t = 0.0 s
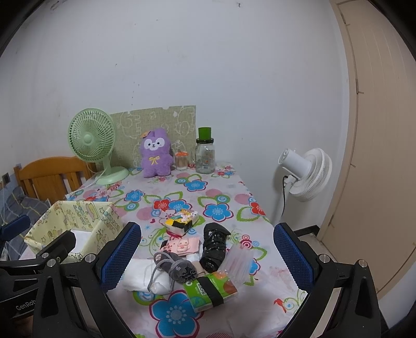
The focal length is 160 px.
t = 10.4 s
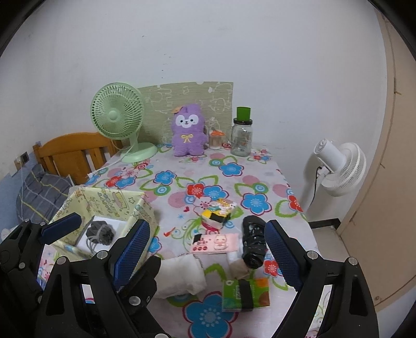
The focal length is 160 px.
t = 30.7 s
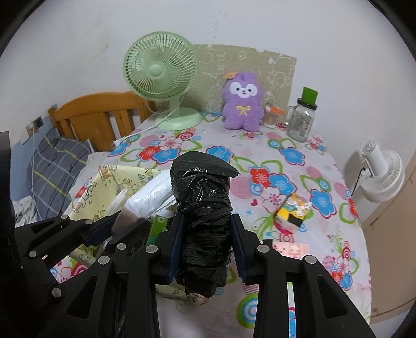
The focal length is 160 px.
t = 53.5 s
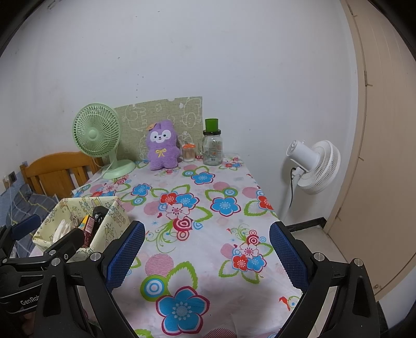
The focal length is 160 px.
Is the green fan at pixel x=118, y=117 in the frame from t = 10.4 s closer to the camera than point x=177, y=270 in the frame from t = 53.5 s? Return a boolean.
false
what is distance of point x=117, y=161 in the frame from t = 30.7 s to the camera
399 mm
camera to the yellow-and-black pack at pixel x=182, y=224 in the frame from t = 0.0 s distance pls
348 mm
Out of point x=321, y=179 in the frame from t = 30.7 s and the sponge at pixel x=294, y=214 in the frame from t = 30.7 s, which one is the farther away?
point x=321, y=179 in the frame from t = 30.7 s
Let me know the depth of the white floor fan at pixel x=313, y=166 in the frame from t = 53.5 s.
637 mm
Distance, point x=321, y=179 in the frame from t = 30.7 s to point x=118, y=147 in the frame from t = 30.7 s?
604 mm
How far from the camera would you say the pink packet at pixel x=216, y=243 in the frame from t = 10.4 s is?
280 mm
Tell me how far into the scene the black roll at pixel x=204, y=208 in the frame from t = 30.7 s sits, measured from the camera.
113 mm
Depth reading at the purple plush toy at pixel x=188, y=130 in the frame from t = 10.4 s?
594 mm
